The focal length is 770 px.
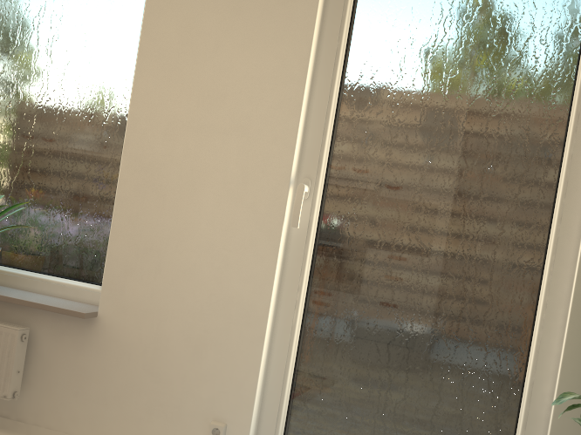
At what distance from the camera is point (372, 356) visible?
274 cm

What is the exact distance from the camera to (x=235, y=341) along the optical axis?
2762mm

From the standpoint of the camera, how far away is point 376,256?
2755 mm

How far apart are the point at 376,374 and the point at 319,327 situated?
26 cm

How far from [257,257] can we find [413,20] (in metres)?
1.00

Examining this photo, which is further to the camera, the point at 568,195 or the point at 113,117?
the point at 113,117

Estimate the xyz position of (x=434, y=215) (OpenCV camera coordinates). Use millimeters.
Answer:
(500, -5, 2706)

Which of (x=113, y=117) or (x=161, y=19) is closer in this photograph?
(x=161, y=19)

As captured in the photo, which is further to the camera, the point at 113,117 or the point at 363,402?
the point at 113,117

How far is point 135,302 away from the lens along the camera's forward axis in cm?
288

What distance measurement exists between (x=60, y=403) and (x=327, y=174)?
1.35 m

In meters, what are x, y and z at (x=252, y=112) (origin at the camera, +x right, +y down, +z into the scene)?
(-0.14, -0.37, 2.79)

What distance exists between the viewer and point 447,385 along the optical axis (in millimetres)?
2661

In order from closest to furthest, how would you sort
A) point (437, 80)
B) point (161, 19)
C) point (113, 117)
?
point (437, 80) → point (161, 19) → point (113, 117)

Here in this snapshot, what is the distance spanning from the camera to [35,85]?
325 centimetres

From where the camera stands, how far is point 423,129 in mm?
2731

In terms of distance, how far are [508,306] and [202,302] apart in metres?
1.07

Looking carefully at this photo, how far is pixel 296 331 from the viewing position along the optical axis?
110 inches

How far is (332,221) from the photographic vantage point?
280 centimetres

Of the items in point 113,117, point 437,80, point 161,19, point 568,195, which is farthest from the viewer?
point 113,117

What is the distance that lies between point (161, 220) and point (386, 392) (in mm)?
1026

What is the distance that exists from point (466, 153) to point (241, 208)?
2.66 feet

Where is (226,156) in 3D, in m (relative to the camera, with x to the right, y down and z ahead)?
(-0.23, -0.22, 2.81)
